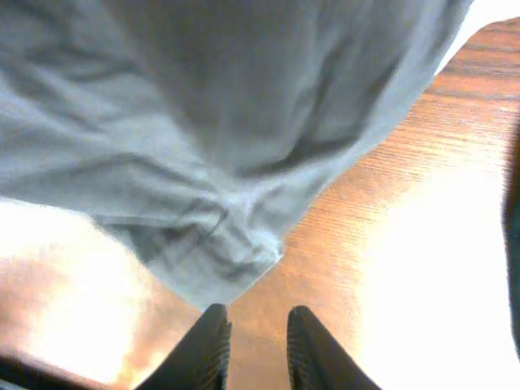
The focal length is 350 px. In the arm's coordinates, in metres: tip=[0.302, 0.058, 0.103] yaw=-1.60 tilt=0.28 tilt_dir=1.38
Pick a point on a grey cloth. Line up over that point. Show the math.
Grey cloth: at (167, 115)
Spot straight below the gripper: (312, 185)
Error right in the image ≈ -0.086 m
Error up in the image ≈ 0.034 m
Image right, in the arm's axes = (cos(yaw), sin(yaw)) = (cos(-1.60), sin(-1.60)) = (-0.029, -1.000)
Image up, in the arm's axes = (-sin(yaw), cos(yaw)) = (1.000, -0.029)
Move = error right · image right + error up · image up = -0.086 · (-0.029, -1.000) + 0.034 · (1.000, -0.029) = (0.036, 0.085) m
New position = tip + move = (0.302, 0.058) + (0.036, 0.085) = (0.338, 0.143) m
Length of the move = √(0.036² + 0.085²) = 0.092 m
Lined up before moving (within 0.02 m)? 0.092 ≥ 0.02, so no
